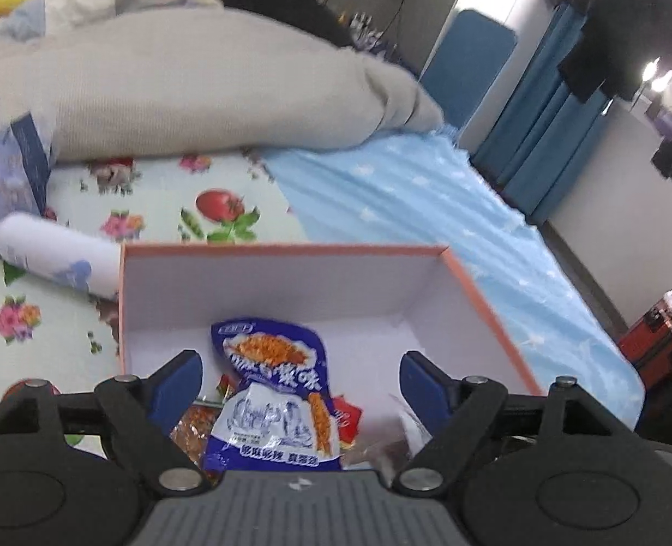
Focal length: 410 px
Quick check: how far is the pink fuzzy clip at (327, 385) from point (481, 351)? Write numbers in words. Not in view.
How big is the depth gap between point (381, 415) and point (459, 415)? Write numbers in words. Thirty-two centimetres.
Locate the box with one point. (483, 303)
depth of point (93, 187) relative to point (83, 336), how much more
Write numbers in words. Thirteen centimetres.
